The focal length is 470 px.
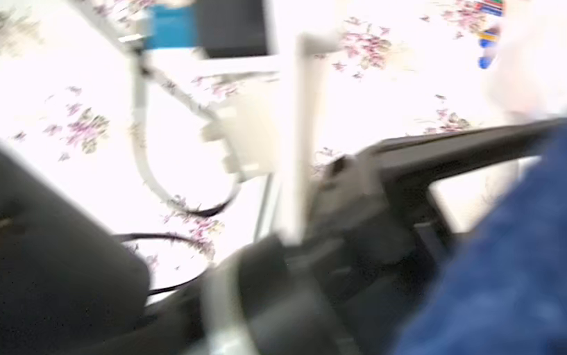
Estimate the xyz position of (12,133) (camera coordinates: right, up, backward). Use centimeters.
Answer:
(-37.3, 6.4, -83.9)

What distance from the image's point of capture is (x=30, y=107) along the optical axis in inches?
33.19

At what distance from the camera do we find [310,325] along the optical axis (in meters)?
0.15

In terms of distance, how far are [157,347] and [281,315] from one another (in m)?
0.04

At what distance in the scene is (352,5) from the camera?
81.1 centimetres

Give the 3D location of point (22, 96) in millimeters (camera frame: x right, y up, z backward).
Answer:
(-366, 118, -847)

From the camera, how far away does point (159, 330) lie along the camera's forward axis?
172mm

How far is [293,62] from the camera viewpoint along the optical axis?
0.484 feet

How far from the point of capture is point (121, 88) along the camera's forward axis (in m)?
0.84

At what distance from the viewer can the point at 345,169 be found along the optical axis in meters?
0.16

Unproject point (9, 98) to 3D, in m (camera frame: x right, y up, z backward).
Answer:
(-0.383, 0.113, -0.848)

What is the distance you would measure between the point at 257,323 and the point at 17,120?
0.78 m

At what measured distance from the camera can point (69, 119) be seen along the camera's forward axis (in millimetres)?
835

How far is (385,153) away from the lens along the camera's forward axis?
0.15m
